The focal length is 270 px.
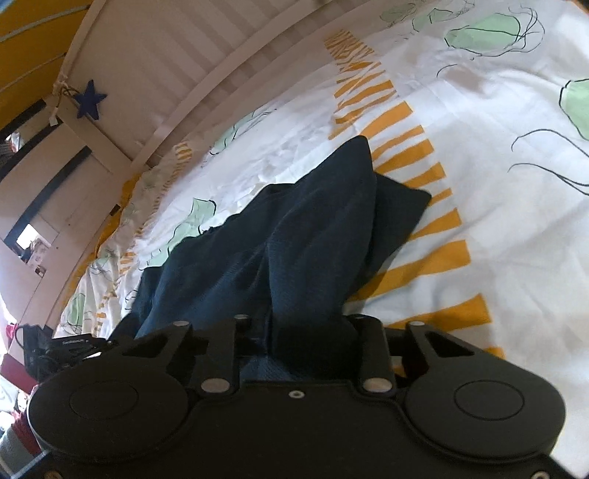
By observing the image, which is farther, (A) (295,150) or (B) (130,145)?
(B) (130,145)

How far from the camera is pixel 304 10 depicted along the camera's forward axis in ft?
2.357

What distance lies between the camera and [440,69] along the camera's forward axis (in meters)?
0.251

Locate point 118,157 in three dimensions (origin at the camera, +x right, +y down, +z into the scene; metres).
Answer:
(-1.037, -0.487, 1.271)

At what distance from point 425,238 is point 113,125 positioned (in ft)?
5.366

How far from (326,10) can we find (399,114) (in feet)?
2.845

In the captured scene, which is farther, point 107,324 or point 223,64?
point 223,64

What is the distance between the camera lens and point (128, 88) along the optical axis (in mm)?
1010

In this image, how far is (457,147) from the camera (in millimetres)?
168

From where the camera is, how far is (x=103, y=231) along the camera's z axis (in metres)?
1.071

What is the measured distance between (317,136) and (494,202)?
271mm

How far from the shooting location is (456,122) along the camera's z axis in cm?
17.9

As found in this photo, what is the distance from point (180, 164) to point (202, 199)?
67.8 cm

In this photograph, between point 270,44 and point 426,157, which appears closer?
point 426,157

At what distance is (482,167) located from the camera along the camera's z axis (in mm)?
144

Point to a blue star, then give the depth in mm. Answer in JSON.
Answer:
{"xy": [90, 104], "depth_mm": 1022}

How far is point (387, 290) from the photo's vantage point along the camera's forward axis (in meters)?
0.143

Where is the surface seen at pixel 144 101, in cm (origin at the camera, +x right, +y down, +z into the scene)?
(-76.3, -69.2, 106.8)

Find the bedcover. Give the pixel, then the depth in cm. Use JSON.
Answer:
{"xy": [497, 220], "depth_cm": 11.8}
